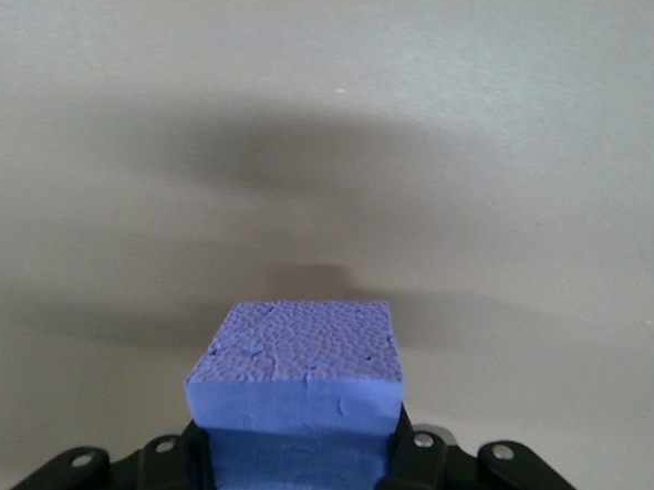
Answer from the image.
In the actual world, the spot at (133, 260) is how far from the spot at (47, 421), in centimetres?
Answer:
13.1 cm
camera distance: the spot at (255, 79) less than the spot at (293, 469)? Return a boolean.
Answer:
false
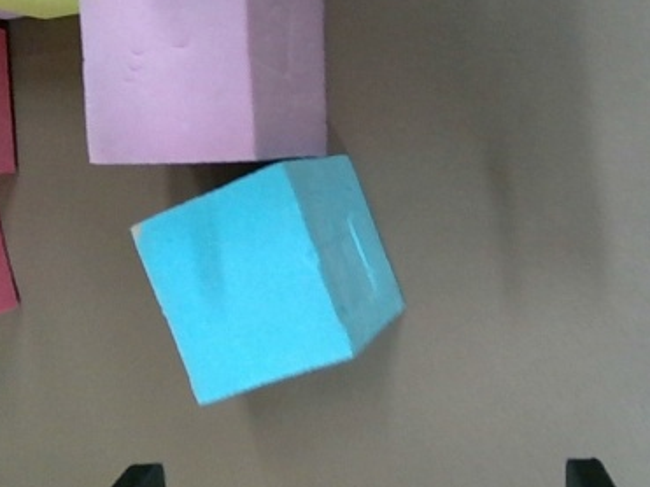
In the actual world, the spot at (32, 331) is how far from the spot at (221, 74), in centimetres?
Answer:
17.5 cm
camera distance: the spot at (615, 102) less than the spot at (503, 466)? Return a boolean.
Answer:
true
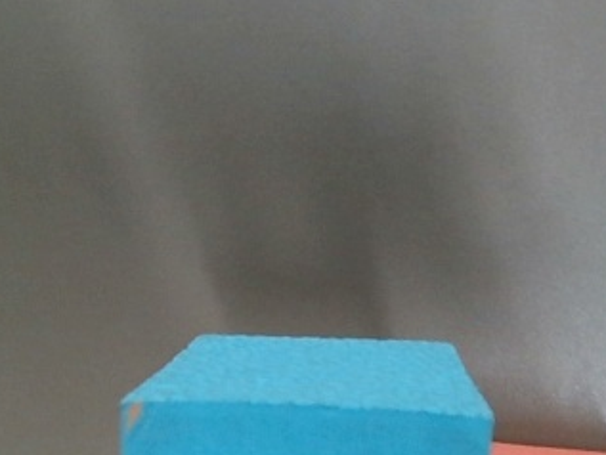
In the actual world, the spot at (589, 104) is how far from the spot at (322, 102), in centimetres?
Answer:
10.0 cm
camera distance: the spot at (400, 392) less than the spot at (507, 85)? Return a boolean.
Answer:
true
